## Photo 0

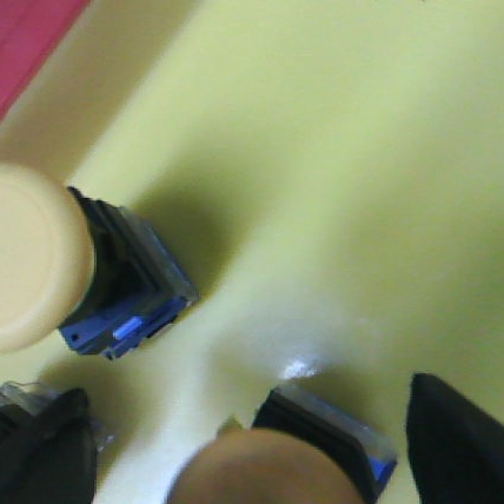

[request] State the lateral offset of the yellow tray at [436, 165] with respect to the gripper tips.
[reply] Right 5.4cm.
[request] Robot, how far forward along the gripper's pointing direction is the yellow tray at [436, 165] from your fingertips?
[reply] 7.5cm.
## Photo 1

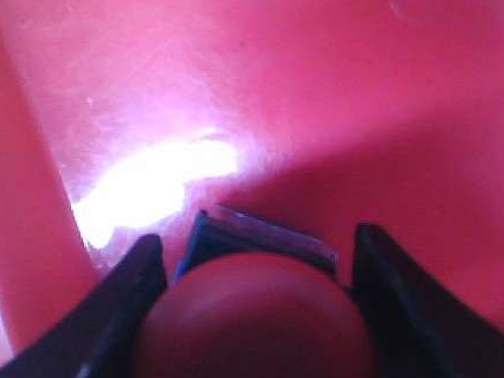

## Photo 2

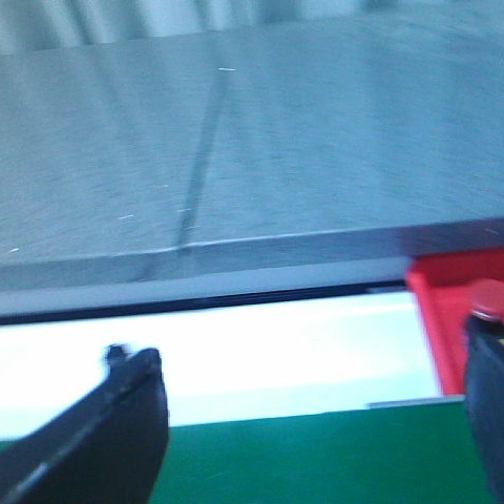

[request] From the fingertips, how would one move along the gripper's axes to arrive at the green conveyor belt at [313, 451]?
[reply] Left 0.2cm, down 17.9cm, forward 17.3cm.
